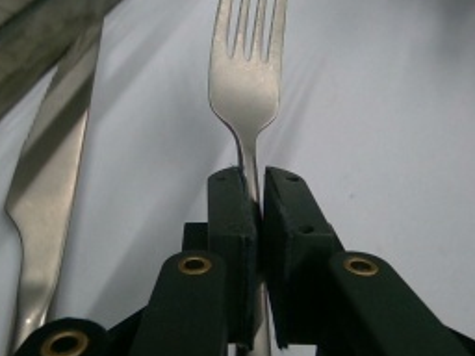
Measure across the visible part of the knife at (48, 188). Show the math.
Physical size: about 2.1 cm
Edges: (11, 182), (75, 194)
Size in pixels = sqrt((75 - 11)^2 + (194 - 182)^2) = 65 px
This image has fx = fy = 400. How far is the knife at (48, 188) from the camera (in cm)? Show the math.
Distance from the camera = focal length * physical size / size in pixels = 400 * 2.1 / 65 = 12.9 cm
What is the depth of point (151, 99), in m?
0.166
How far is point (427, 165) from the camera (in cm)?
16.9
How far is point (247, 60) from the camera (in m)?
0.136
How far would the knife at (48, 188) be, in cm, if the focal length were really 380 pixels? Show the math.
Distance from the camera = focal length * physical size / size in pixels = 380 * 2.1 / 65 = 12.3 cm
